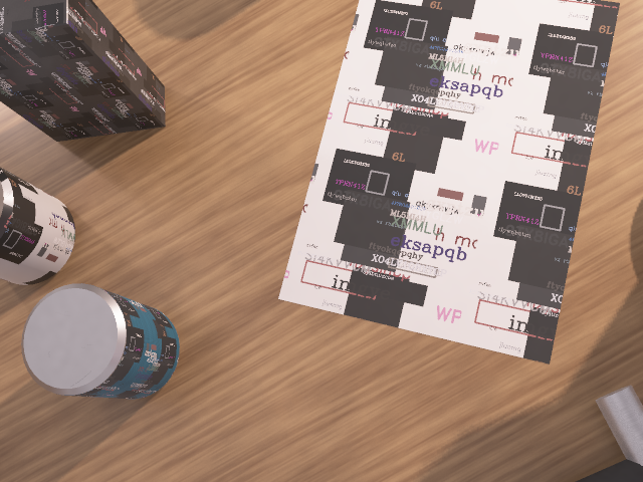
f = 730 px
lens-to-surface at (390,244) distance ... 0.571 m
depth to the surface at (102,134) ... 0.630 m
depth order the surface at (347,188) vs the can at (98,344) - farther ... the surface at (347,188)
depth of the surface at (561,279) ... 0.544 m
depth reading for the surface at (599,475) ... 0.491 m
